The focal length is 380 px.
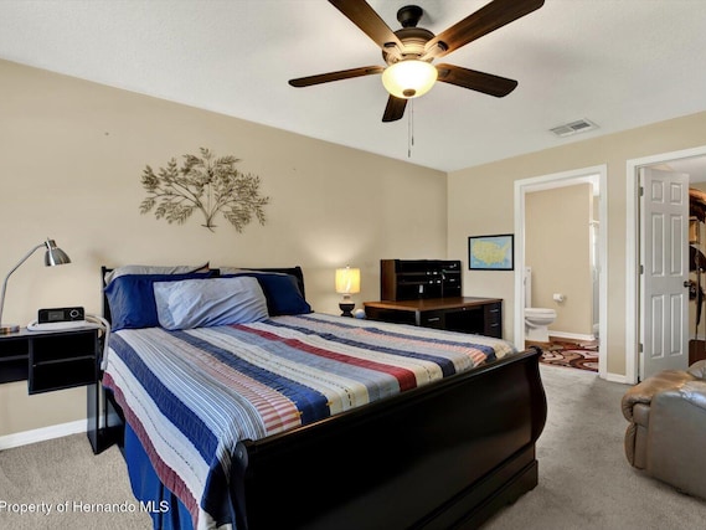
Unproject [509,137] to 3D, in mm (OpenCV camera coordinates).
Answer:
(1651, -1353, 4014)

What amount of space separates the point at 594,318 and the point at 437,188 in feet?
11.4

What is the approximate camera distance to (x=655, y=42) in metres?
2.33

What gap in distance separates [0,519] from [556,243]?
22.2 ft

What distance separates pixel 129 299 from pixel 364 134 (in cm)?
266

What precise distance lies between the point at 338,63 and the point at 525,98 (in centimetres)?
161

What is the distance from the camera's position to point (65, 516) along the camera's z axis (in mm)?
1737

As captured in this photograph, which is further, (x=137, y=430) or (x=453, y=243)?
(x=453, y=243)

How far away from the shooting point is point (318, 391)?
124 centimetres

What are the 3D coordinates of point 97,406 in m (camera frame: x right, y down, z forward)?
(-1.60, 0.88, 2.31)

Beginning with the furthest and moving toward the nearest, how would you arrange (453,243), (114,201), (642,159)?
(453,243) → (642,159) → (114,201)

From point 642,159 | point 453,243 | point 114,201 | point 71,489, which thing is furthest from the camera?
point 453,243

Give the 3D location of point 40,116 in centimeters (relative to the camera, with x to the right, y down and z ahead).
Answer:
(-215, -102, 254)

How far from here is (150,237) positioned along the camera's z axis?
2966 millimetres

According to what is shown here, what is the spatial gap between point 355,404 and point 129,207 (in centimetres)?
253

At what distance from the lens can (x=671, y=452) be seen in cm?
191

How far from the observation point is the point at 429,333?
7.38 ft

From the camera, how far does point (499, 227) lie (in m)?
4.90

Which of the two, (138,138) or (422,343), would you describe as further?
(138,138)

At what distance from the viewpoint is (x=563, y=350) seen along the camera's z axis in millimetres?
5151

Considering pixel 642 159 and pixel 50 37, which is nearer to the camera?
pixel 50 37

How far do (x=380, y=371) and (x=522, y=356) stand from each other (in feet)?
2.81

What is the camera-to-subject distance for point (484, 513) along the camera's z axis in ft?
5.41
